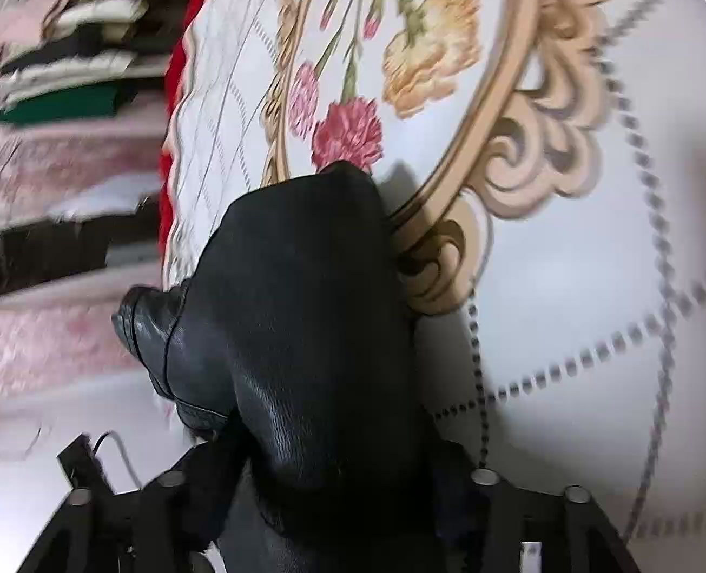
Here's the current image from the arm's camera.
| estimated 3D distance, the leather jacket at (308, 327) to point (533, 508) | 7.9 cm. |
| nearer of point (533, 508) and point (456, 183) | Point (533, 508). |
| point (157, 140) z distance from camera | 128.4 cm. |
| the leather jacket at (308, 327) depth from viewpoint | 8.9 cm. |
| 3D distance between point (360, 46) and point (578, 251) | 11.7 cm. |
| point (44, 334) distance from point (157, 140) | 128.7 cm. |
